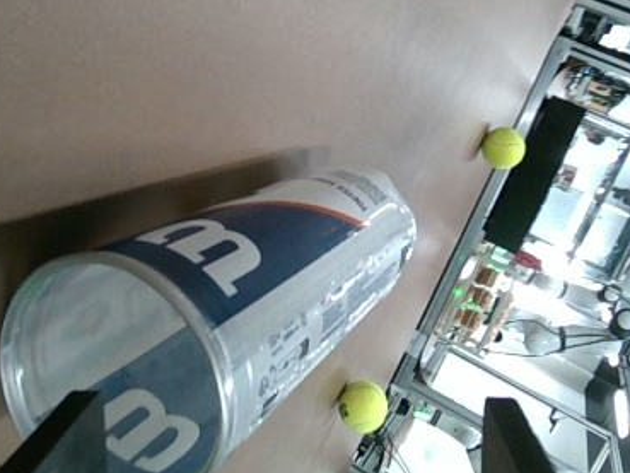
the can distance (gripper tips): 1.5 inches
